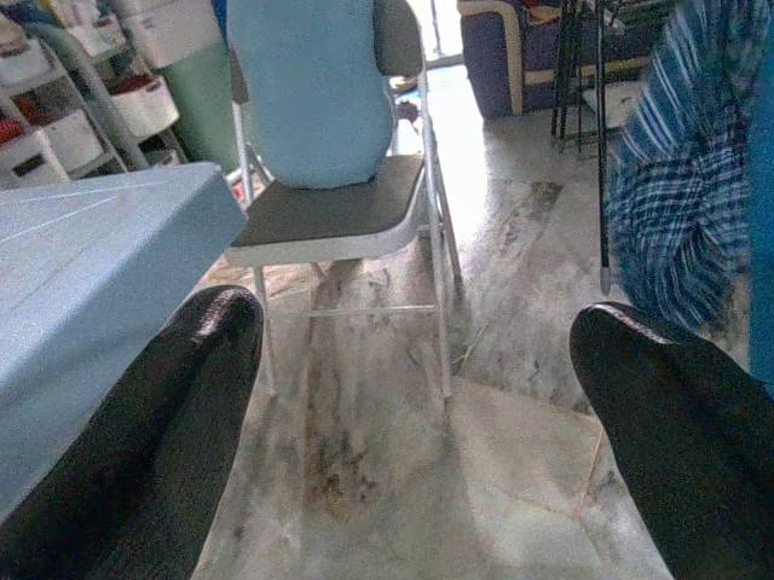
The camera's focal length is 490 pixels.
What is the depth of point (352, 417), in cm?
102.7
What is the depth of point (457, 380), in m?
1.048
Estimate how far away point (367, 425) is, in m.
1.004
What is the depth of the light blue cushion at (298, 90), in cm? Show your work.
True size ≈ 25.5 cm
Opposite edges: (252, 99), (381, 76)
Size in the image = √((381 - 252)² + (99 - 76)²) = 131 px
Depth = focal length × true size / size in the image = 490 × 25.5 / 131 = 95.4 cm
